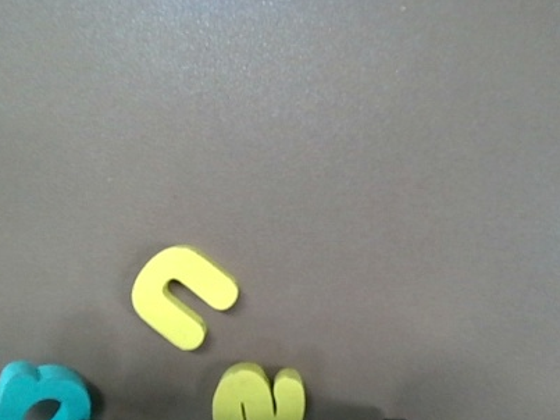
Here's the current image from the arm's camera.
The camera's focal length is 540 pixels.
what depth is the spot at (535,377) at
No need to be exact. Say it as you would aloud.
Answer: fifteen centimetres
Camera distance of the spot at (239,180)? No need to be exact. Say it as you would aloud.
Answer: fifteen centimetres
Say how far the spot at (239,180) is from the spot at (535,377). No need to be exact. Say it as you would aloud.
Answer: ten centimetres
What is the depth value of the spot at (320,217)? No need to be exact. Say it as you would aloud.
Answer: fifteen centimetres
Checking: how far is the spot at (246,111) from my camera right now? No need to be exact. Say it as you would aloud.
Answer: fifteen centimetres
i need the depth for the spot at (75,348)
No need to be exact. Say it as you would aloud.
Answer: fifteen centimetres
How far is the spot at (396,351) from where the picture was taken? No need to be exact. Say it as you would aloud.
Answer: fifteen centimetres
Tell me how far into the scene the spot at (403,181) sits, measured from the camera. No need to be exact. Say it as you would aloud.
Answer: fifteen centimetres
